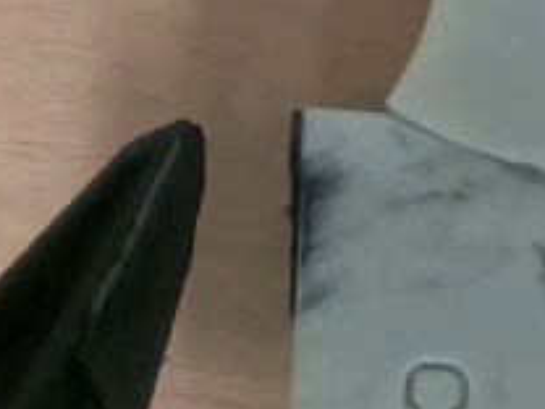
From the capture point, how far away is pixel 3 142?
0.510 ft

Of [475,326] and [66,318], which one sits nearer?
[66,318]

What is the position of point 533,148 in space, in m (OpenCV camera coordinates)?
(0.038, -0.008, 0.119)

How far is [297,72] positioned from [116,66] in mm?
30

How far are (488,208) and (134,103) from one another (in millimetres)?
63

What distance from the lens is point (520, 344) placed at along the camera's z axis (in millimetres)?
120

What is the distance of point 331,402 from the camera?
0.411 ft

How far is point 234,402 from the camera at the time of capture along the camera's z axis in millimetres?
146

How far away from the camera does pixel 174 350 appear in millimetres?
148

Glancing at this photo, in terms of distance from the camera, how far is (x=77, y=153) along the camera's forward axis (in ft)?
0.500

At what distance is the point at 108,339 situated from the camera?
95 mm

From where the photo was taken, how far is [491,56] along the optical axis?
0.395 feet

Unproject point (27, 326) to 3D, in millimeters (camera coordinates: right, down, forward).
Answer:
(-23, 12, 92)

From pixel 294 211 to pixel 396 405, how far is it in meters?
0.032

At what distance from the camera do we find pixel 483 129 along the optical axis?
0.121 metres

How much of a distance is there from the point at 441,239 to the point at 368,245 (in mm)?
11

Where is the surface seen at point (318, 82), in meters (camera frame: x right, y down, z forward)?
(0.008, -0.020, 0.143)

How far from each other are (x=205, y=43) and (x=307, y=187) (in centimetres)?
3.7
